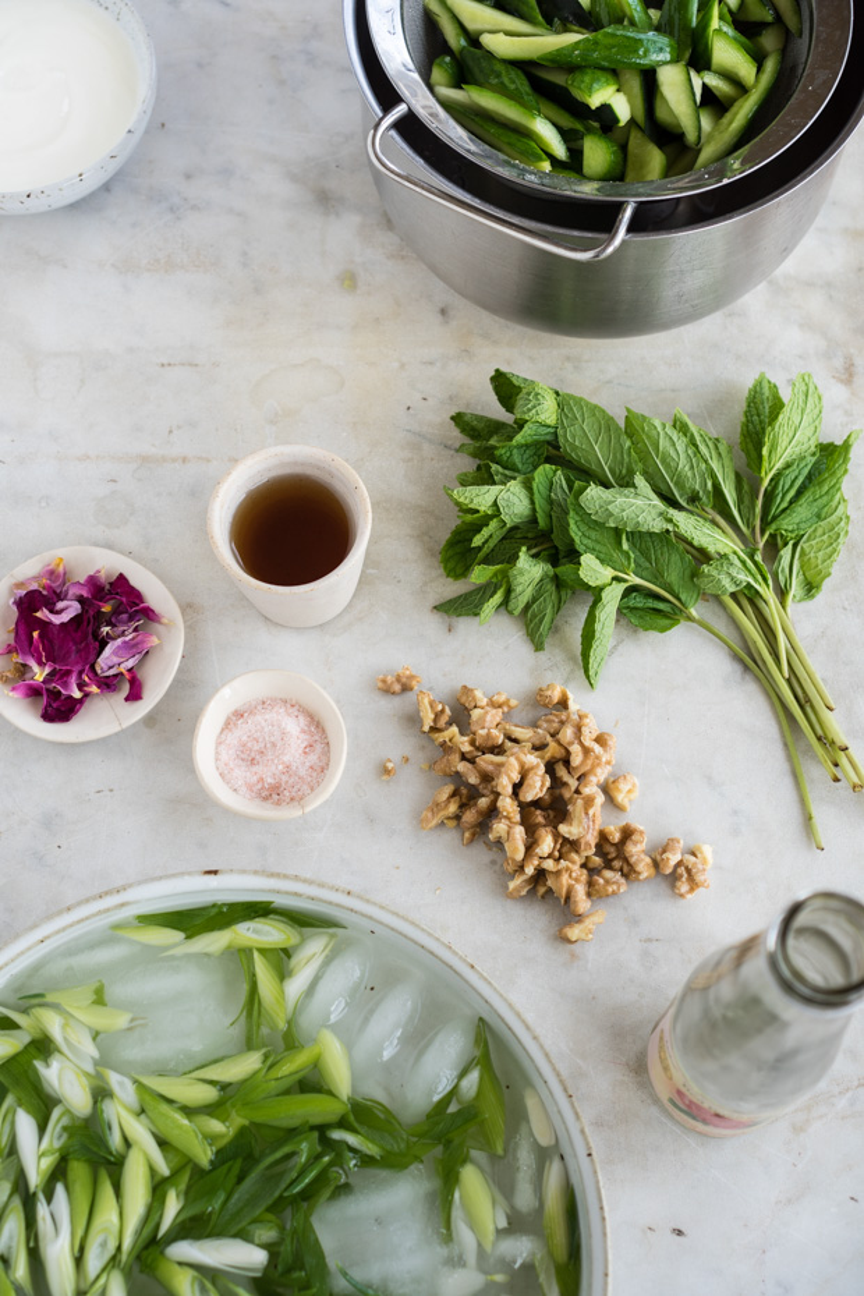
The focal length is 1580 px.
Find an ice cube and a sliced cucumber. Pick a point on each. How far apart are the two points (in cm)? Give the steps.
Ice cube: at (436, 1066), depth ≈ 62.1 cm
Sliced cucumber: at (739, 114), depth ≈ 64.8 cm
Gap across the image ≈ 40.3 cm
Depth gap = 64.8 - 62.1 = 2.7 cm
Straight-line distance = sqrt(gap across the image^2 + depth gap^2) = sqrt(40.3^2 + 2.7^2) = 40.4 cm
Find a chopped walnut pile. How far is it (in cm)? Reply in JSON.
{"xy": [546, 801], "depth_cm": 69.0}
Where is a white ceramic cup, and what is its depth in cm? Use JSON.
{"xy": [329, 584], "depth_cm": 66.0}
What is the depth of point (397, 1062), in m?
0.625
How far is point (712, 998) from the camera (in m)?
0.582
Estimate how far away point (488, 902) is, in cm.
68.5
